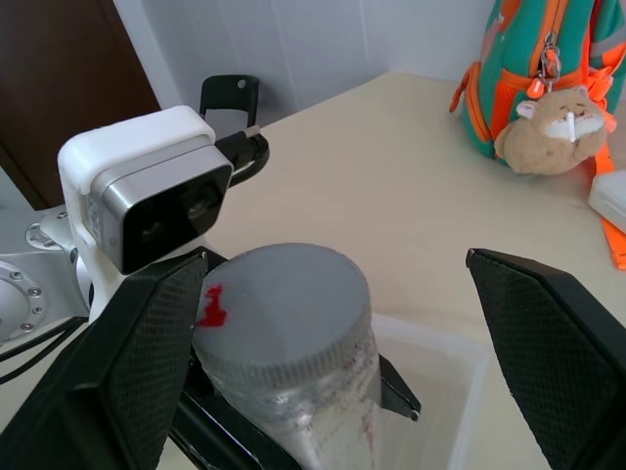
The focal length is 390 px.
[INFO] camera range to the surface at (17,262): 18 centimetres
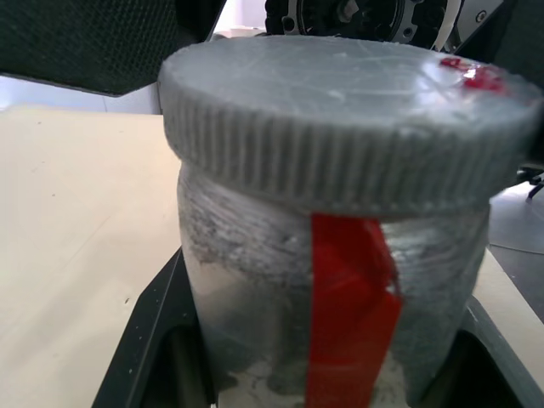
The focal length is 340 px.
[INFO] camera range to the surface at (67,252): 32 centimetres
